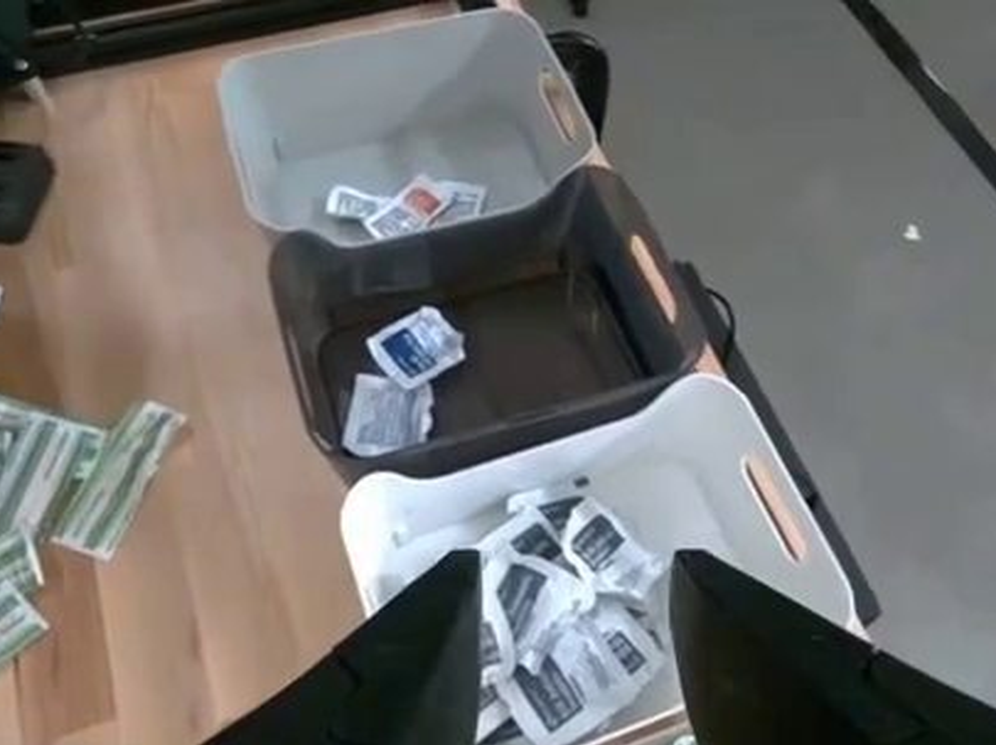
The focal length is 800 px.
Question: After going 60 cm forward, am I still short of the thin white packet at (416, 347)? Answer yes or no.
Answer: No.

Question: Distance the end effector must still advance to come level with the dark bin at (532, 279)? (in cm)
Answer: 40.0

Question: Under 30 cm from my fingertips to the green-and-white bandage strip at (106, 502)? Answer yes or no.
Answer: No.

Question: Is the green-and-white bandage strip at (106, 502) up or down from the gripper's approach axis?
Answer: down

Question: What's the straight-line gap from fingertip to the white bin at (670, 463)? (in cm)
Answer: 33.3

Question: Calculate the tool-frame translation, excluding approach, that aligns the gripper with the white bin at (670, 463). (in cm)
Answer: 7.5 right, 10.8 down

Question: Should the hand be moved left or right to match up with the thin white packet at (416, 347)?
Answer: left

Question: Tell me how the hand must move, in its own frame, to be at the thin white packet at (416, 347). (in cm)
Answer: 6.6 left, 5.6 down, 35.4 forward

